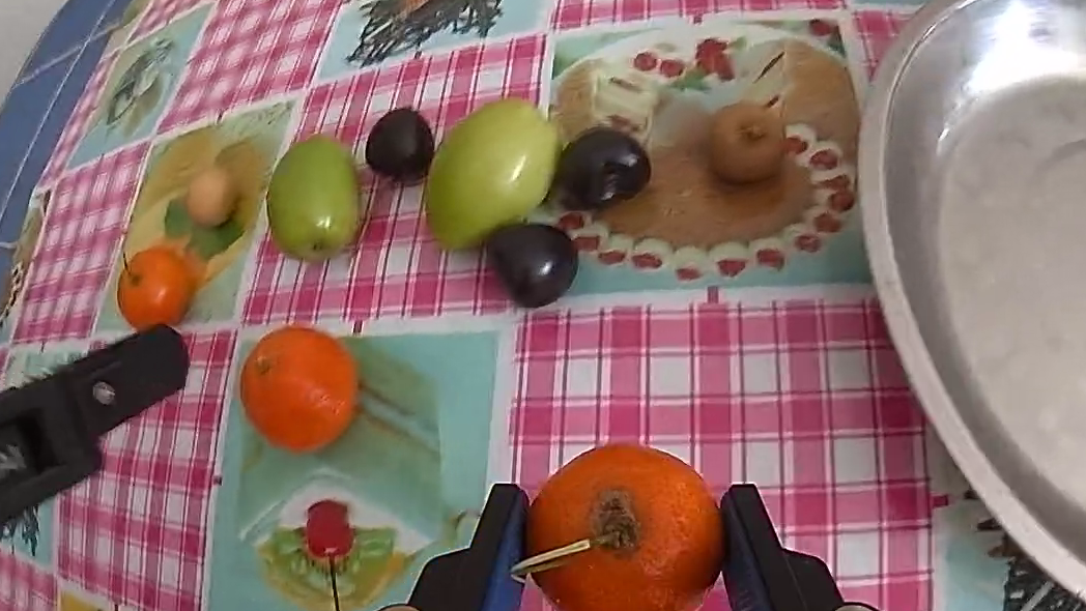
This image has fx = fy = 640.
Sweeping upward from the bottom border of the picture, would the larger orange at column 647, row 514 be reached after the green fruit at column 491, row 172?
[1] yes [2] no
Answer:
2
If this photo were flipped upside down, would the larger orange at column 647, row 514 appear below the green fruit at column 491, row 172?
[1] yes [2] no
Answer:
2
